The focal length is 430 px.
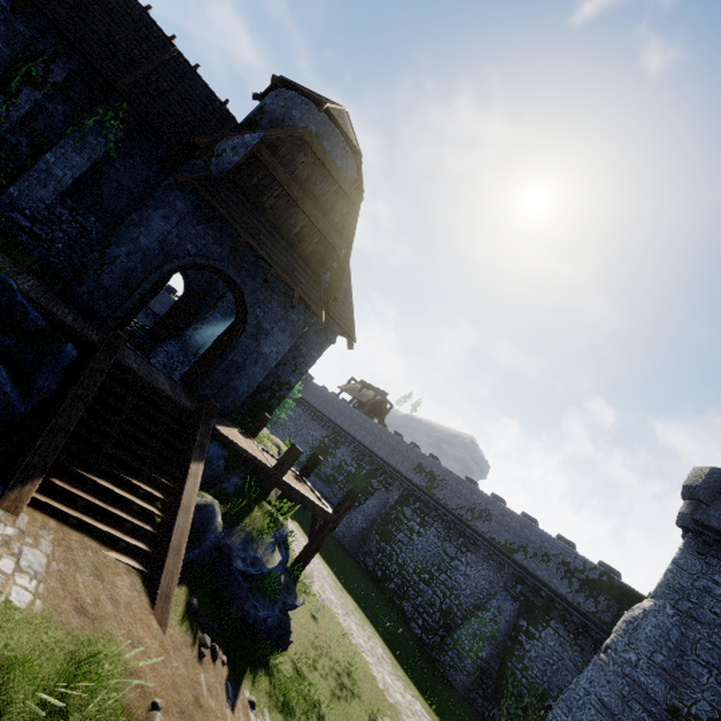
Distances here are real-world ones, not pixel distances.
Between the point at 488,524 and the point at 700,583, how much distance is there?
1213cm

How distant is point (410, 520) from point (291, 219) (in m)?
28.1

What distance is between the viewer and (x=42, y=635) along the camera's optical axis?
16.9 feet

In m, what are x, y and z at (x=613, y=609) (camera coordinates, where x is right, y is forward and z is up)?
(13.14, 23.77, -13.00)

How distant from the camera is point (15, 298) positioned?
7.96 m

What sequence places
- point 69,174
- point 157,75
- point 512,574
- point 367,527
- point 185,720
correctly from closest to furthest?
1. point 185,720
2. point 69,174
3. point 157,75
4. point 512,574
5. point 367,527

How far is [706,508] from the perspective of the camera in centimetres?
2147

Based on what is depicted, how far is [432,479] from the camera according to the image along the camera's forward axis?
35.8m

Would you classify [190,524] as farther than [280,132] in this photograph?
No

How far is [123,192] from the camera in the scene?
1395 cm

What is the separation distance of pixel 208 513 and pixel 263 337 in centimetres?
646

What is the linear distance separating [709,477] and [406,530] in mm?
20103

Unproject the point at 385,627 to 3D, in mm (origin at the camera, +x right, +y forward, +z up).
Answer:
(1228, 23826, -14455)

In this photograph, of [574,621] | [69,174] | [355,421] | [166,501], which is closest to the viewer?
[166,501]

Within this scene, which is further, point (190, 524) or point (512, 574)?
point (512, 574)

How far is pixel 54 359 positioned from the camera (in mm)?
8284

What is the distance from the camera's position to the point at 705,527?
69.3ft

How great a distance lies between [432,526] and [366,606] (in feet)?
33.6

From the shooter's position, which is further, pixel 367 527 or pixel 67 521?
pixel 367 527

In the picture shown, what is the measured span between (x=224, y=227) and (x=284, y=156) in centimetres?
309

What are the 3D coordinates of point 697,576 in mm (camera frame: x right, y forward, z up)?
(15046, 20543, -9686)

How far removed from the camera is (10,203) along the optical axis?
1231 cm

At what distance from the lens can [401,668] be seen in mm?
20422
